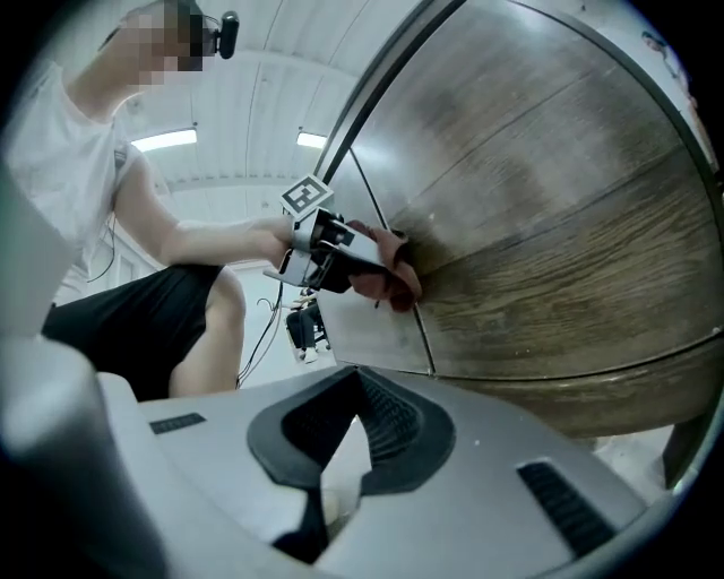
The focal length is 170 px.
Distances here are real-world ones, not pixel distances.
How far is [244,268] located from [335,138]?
5.248 metres

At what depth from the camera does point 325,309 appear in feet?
1.766

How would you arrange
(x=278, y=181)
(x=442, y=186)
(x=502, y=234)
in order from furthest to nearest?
(x=278, y=181)
(x=442, y=186)
(x=502, y=234)

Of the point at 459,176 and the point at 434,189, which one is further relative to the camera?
the point at 434,189

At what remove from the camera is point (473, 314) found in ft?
0.594

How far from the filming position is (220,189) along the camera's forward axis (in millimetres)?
2018

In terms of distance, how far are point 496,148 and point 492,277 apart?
13.6 cm

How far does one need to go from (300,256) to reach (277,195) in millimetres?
3580

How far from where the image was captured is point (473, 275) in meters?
0.174

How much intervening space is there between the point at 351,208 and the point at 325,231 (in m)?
0.154

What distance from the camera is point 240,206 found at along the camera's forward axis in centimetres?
279.1

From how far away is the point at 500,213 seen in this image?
13.6cm

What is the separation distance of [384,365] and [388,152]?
1.319 feet

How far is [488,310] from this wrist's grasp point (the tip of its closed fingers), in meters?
0.163

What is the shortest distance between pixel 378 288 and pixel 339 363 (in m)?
0.409

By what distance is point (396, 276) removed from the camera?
21.1 cm

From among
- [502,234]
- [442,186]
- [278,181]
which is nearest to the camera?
[502,234]

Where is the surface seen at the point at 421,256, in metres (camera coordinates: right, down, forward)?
(0.085, -0.042, 0.229)

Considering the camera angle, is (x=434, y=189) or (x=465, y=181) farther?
(x=434, y=189)

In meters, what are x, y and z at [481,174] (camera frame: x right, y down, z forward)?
(0.127, -0.118, 0.140)

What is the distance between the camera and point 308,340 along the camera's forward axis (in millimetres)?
1729

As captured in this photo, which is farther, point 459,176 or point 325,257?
point 325,257

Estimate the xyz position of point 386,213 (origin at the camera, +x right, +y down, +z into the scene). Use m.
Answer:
(0.042, -0.119, 0.265)

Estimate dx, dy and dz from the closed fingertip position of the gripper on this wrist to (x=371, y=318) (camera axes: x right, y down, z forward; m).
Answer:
(0.030, 0.014, 0.244)

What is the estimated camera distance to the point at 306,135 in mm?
1698

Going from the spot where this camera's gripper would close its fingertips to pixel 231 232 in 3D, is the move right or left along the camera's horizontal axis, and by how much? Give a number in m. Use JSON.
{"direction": "left", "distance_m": 0.177}

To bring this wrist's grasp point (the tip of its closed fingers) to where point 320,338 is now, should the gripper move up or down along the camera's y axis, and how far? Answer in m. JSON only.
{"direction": "down", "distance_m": 0.633}
